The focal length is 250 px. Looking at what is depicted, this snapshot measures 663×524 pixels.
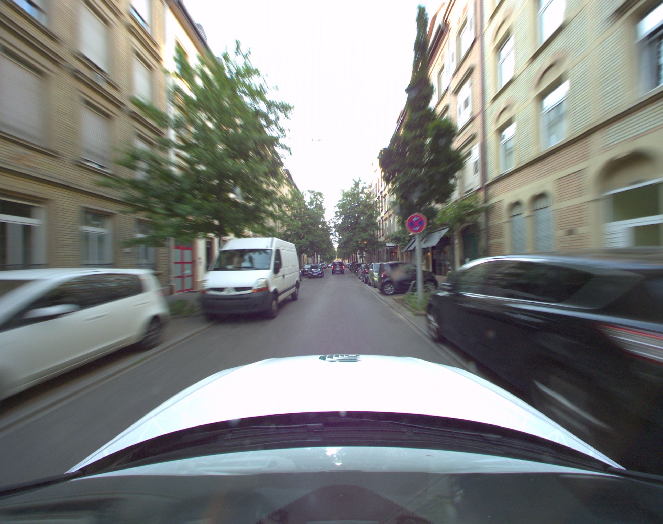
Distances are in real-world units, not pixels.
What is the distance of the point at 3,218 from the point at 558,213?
1521cm

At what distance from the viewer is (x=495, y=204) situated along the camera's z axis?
34.2 ft

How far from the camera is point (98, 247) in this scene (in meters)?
9.17

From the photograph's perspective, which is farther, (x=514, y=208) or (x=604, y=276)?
(x=514, y=208)

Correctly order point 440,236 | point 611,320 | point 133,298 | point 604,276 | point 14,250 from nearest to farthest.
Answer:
point 611,320 < point 604,276 < point 133,298 < point 14,250 < point 440,236

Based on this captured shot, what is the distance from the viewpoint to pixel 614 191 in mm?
6142

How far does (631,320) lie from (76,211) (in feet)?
40.0

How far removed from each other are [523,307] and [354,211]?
88.3 ft

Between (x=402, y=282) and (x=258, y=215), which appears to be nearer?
(x=258, y=215)

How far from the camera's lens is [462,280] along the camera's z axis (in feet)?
12.8

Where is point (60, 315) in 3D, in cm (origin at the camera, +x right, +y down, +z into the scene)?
(-332, 65, 299)

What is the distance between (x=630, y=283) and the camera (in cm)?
168

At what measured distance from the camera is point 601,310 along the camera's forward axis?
179 cm

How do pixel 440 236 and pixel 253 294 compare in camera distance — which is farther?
pixel 440 236

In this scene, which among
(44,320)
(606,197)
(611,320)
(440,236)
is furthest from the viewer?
(440,236)

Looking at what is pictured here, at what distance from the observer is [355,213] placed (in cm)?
2855

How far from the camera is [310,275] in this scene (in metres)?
27.7

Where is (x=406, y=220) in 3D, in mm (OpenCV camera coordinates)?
(2174, -1219, 7679)

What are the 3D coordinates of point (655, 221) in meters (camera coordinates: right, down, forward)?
(6.93, -0.83, 5.39)

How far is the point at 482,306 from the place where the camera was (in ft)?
10.3

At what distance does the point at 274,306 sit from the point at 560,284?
20.4 feet

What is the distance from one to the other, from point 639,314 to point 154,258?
46.7 feet

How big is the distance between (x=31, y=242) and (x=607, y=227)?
1649cm
